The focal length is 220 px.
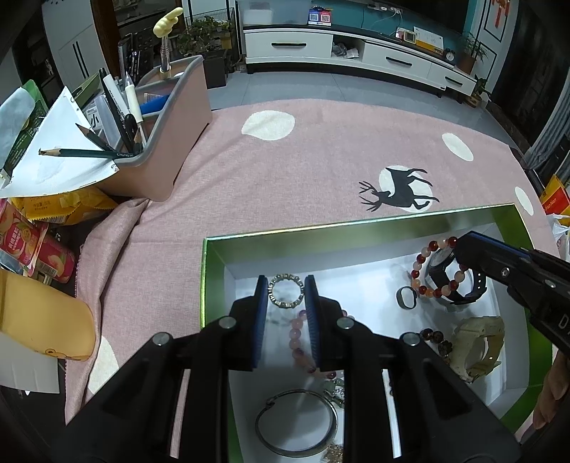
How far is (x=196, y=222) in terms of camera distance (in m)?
0.197

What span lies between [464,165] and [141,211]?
44.9 centimetres

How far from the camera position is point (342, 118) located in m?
0.278

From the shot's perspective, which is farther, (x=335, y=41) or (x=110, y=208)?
(x=335, y=41)

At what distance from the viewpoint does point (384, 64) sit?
46.53 inches

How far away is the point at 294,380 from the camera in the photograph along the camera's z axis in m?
0.129

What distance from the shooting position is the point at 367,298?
0.524 ft

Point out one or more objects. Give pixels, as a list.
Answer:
- red bead bracelet [432, 270]

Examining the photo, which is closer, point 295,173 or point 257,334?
point 257,334

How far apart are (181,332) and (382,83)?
6.225 feet

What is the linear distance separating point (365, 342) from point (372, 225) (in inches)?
2.65

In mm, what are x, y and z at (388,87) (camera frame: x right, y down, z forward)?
(799, -1061, 1300)

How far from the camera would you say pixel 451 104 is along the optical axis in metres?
1.324

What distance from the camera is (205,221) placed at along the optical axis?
19.8 cm

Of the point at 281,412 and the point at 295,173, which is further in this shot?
the point at 295,173

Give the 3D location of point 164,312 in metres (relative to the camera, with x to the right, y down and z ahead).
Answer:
(-0.101, 0.073, 0.154)

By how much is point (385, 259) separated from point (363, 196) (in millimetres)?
72

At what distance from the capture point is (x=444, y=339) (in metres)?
0.136
